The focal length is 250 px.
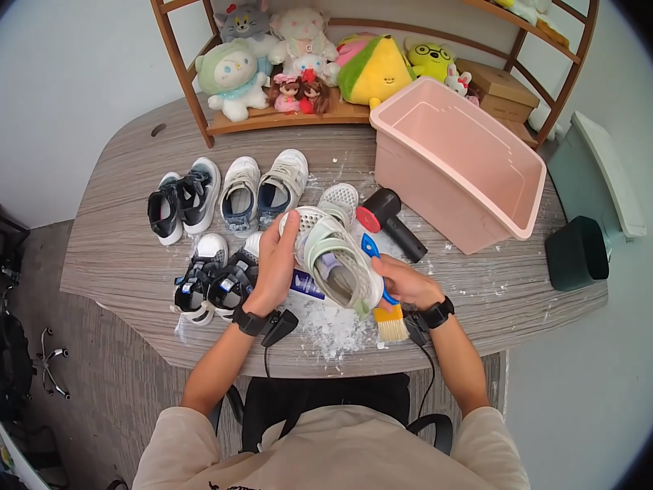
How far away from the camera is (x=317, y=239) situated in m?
0.325

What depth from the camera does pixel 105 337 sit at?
1.065 metres

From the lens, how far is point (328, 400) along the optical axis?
1.615 feet

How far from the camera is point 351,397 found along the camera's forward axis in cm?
50.5

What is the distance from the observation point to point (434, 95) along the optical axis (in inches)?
16.80

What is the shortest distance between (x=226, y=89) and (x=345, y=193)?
14.65 inches

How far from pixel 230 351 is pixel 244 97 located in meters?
0.550

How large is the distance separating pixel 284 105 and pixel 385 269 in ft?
1.484

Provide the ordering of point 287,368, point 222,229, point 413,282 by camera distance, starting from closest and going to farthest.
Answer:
point 413,282
point 287,368
point 222,229

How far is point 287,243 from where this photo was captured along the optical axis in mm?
335

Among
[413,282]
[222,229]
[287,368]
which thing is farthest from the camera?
[222,229]

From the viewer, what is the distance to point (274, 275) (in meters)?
0.335

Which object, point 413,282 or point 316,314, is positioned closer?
point 413,282

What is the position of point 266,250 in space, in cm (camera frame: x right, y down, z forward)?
(-8.4, 0.8, 34.8)

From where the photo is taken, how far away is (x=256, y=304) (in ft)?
1.103

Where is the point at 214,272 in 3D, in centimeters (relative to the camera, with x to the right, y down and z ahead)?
(-19.6, 4.8, 40.9)

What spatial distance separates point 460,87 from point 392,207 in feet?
1.314

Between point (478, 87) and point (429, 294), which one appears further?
point (478, 87)

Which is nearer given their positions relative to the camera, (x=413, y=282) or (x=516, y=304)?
(x=413, y=282)

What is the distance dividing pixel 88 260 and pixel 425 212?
0.867 metres

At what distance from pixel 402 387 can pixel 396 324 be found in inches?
14.49

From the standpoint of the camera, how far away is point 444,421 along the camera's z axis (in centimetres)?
48.8

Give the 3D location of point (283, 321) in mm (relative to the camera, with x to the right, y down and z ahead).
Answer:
(-64, 115, 360)
